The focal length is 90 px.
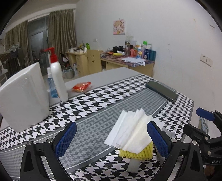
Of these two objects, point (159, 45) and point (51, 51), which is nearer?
point (51, 51)

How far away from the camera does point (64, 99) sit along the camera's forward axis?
27.5 centimetres

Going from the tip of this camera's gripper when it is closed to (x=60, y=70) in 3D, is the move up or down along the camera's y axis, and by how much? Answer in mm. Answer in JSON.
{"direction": "up", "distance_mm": 118}

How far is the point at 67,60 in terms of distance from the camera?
2.453 m

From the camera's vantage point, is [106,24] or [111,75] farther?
[106,24]

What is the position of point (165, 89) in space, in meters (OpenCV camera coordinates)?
(0.246, -0.033, 0.337)

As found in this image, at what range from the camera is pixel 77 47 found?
7.926 feet

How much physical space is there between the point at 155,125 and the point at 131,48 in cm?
123.2

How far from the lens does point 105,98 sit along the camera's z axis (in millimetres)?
305

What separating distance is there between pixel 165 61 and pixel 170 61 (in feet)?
0.232

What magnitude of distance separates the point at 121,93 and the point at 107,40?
1651 millimetres

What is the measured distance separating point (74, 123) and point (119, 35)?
1.611 metres

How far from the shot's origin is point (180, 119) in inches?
8.30

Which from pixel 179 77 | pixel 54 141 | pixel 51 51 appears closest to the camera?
pixel 54 141

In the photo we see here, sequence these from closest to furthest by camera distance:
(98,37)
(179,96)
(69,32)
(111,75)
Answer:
(179,96) < (111,75) < (98,37) < (69,32)

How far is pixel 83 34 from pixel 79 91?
2.863m

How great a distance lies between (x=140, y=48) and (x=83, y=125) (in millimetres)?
1168

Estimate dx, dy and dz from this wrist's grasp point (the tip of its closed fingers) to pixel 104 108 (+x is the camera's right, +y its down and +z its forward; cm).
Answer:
(-2.2, 0.0, 13.3)

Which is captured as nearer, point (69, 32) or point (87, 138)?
point (87, 138)

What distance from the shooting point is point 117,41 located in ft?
4.360

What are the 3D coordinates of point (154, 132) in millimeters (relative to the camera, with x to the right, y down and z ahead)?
(50, 42, 86)

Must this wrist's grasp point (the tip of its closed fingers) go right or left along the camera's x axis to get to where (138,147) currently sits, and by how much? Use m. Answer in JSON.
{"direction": "right", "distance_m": 0.049}

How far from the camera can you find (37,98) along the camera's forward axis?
166mm

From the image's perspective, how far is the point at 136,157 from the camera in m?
0.127

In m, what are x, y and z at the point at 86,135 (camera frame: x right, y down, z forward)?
(-0.059, 0.093, 0.184)

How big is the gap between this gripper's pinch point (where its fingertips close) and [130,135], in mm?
60

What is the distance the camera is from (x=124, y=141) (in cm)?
14.5
